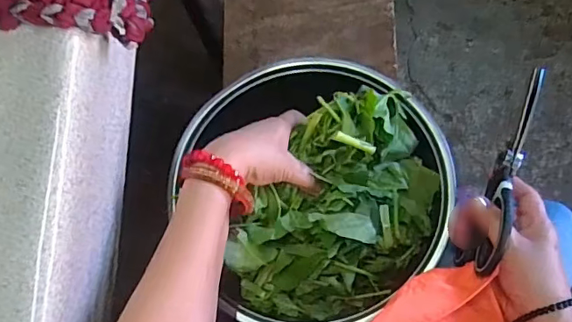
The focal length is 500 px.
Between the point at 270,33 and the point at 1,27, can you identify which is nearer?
the point at 1,27

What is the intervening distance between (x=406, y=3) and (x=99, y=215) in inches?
37.67

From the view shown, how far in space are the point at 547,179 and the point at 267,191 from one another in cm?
73.2

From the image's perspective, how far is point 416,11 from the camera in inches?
45.61

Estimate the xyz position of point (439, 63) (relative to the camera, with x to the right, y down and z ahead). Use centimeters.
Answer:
(34.7, -21.4, 110.8)

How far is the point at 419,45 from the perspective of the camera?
1.132m

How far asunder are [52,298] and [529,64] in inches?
40.98

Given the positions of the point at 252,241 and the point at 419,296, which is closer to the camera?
the point at 419,296

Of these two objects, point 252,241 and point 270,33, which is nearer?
point 252,241

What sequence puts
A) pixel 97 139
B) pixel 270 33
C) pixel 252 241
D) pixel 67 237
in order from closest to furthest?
1. pixel 67 237
2. pixel 97 139
3. pixel 252 241
4. pixel 270 33

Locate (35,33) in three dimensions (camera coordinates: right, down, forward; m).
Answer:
(-0.184, -0.093, 0.402)

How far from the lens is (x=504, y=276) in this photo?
417 millimetres

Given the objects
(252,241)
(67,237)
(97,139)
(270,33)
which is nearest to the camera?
(67,237)

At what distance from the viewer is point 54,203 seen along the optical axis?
1.200 feet

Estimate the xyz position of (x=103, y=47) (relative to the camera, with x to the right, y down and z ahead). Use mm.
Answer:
(-148, -92, 440)

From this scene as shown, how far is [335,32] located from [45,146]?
42.6cm

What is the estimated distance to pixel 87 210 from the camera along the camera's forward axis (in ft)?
1.301

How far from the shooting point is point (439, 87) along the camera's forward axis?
108.9 cm

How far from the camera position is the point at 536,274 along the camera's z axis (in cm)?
40.1

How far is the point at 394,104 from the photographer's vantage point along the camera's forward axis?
1.736 feet

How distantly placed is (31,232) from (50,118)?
8.3 centimetres

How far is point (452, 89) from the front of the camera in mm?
1077

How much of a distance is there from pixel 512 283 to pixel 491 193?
0.090m
